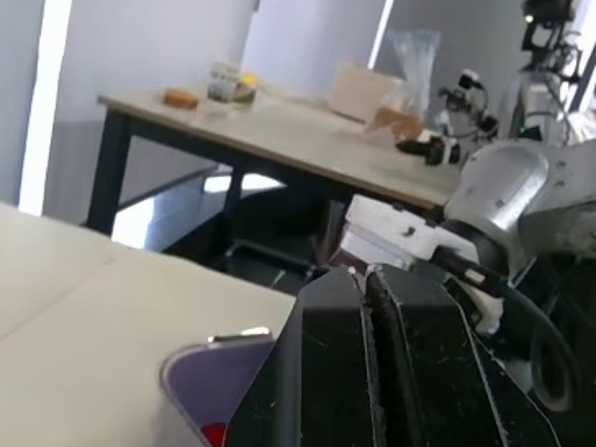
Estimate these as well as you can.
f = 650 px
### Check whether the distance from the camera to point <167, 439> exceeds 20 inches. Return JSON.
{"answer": false}

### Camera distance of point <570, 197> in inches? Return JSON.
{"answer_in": 13.3}

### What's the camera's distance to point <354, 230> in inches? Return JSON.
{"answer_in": 12.9}

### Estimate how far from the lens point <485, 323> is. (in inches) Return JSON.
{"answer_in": 12.9}

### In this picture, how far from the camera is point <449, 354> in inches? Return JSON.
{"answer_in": 2.6}

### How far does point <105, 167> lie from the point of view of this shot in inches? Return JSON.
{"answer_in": 49.1}

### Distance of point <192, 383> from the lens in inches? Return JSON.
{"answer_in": 14.2}

